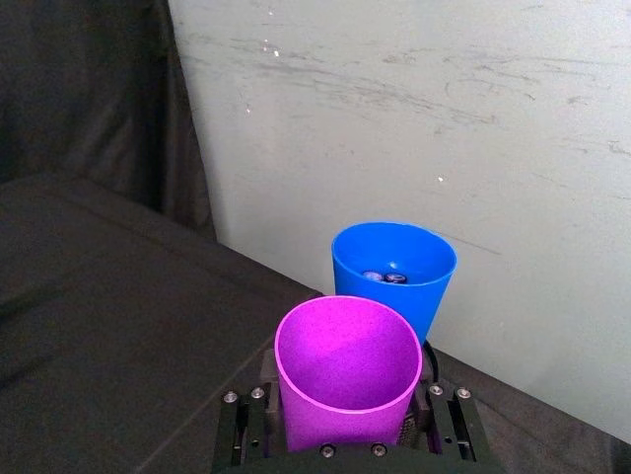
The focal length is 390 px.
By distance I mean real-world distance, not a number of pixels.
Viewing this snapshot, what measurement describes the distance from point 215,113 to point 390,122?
0.423 metres

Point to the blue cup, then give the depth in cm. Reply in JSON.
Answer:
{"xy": [393, 272], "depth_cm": 22.8}

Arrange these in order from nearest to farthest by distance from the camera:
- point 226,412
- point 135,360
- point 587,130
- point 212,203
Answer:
1. point 226,412
2. point 135,360
3. point 587,130
4. point 212,203

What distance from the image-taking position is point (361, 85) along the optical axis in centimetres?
58.7

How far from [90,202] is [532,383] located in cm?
77.2

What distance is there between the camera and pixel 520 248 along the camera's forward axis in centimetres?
54.6

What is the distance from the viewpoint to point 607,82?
404 mm

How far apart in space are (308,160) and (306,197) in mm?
80

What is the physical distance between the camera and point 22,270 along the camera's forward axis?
46.8 cm

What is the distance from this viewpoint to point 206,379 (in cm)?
34.2

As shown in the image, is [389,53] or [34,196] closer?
[389,53]

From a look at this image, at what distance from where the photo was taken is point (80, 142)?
2.330ft

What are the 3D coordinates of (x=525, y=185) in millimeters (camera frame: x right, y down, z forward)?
(274, -68, 503)

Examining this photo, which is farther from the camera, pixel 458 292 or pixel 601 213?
pixel 458 292

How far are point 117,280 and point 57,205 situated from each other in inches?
9.50

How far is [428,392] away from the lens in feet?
0.461

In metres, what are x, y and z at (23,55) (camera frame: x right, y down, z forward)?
(-0.450, -0.280, 0.594)

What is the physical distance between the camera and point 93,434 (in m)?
0.300

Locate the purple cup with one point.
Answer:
(347, 364)
